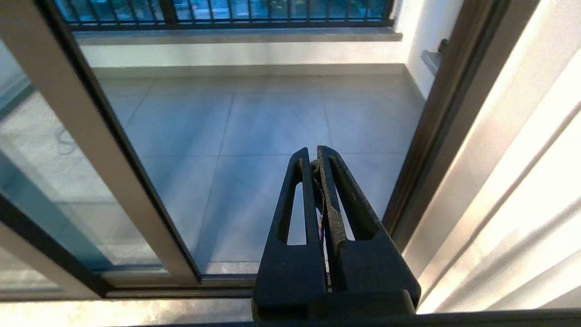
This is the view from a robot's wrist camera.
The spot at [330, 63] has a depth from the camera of 206.8cm.
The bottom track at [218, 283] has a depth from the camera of 106.4cm.
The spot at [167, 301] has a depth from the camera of 100.7cm.
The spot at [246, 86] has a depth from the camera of 198.2cm.
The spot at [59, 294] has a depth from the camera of 100.7cm.
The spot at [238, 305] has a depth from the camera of 98.9cm.
